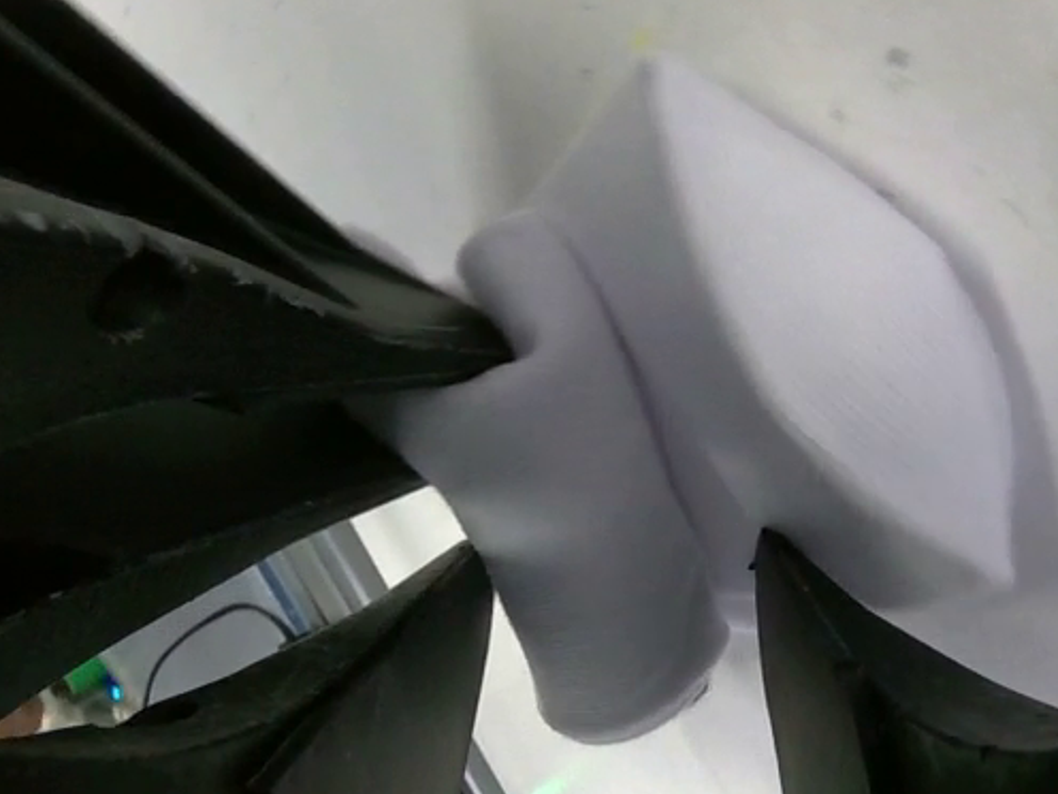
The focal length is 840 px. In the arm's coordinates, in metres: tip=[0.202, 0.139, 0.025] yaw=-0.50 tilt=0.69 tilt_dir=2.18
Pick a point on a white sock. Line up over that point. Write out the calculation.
White sock: at (807, 351)
Going straight down, the gripper lands at: (622, 554)
Offset right in the picture: about 0.026 m
Offset up in the picture: about 0.044 m
Picture right, in the arm's axes = (cos(yaw), sin(yaw)) = (cos(-0.50), sin(-0.50)) = (0.878, -0.479)
Picture up, in the arm's axes = (-sin(yaw), cos(yaw)) = (0.479, 0.878)
Move = offset right * picture right + offset up * picture up = 0.026 * (0.878, -0.479) + 0.044 * (0.479, 0.878) = (0.044, 0.026) m
Goal = tip + move = (0.202, 0.139) + (0.044, 0.026) = (0.246, 0.165) m
Length of the move = sqrt(0.044^2 + 0.026^2) = 0.051 m
Already lined up (within 0.02 m)? 0.051 >= 0.02, so no
